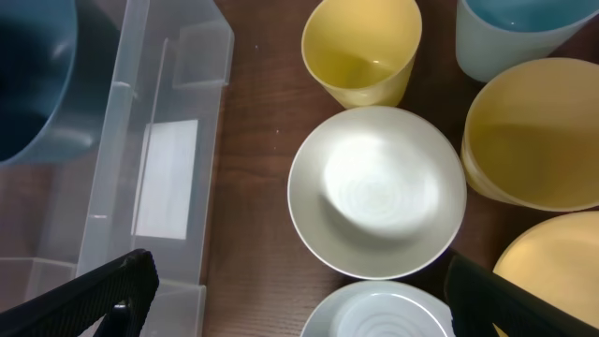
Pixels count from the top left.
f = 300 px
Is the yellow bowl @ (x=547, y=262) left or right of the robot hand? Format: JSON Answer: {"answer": "right"}
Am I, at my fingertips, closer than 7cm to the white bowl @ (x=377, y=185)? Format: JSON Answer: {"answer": false}
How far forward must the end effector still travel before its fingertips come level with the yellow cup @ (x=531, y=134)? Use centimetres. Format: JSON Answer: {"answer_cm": 12.7}
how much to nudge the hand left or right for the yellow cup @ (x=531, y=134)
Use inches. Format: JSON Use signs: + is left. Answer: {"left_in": -6.3}
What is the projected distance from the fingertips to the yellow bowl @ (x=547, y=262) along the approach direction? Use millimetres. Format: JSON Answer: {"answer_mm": 86}
